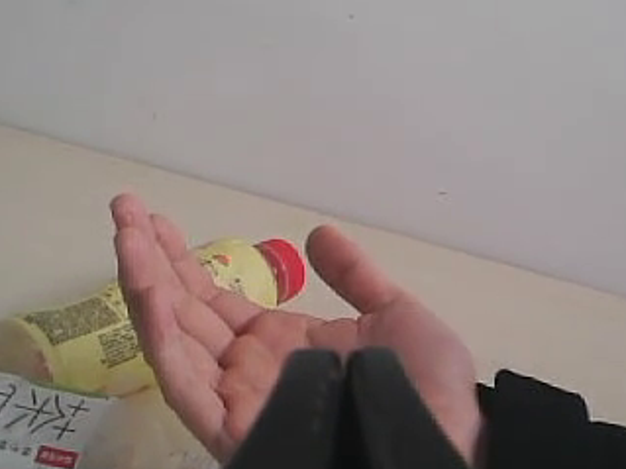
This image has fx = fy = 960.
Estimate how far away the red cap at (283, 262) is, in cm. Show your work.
Actual size ≈ 3.6 cm
Edge pixels: (275, 241), (296, 293)
Size in the image = √((296 - 275)² + (293 - 241)²) = 56 px
Distance from the camera = focal length × actual size / size in the image = 960 × 3.6 / 56 = 61.7 cm
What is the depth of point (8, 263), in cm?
63.5
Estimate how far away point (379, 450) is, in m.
0.090
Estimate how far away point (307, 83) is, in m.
0.732
